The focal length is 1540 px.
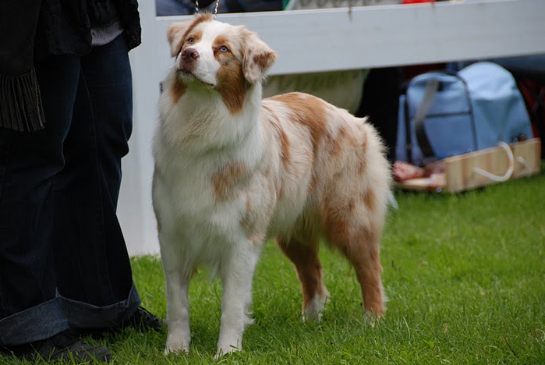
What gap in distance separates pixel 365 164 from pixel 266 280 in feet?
5.07

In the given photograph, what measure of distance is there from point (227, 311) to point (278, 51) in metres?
4.31

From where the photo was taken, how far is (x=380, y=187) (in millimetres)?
7184

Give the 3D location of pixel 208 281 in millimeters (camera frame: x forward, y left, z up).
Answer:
(6445, 267, -415)

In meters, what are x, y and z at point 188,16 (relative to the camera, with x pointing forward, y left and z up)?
(9.36, 0.51, 1.00)

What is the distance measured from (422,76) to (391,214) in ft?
8.91

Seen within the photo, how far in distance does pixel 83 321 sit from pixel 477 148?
293 inches

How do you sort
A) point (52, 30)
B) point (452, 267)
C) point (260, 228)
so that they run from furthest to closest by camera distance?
point (452, 267), point (260, 228), point (52, 30)

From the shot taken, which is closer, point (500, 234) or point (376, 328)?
point (376, 328)

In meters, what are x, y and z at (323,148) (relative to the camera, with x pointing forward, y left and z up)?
(6.86, -0.22, 0.15)

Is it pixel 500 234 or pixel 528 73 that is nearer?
pixel 500 234

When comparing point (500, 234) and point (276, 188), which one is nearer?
point (276, 188)

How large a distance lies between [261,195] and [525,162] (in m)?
7.81

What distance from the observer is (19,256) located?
533 cm

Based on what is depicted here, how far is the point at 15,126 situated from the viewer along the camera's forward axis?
5.01m

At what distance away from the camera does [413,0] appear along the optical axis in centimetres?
1420

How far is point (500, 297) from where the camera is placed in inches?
291

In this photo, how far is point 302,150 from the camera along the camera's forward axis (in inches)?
262

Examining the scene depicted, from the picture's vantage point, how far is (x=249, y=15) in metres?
9.76

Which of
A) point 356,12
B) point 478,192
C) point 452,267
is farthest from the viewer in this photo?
point 478,192

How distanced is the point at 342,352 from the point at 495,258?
3.44 meters

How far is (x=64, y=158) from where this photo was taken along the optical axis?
18.6ft

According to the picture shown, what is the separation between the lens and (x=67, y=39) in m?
5.04
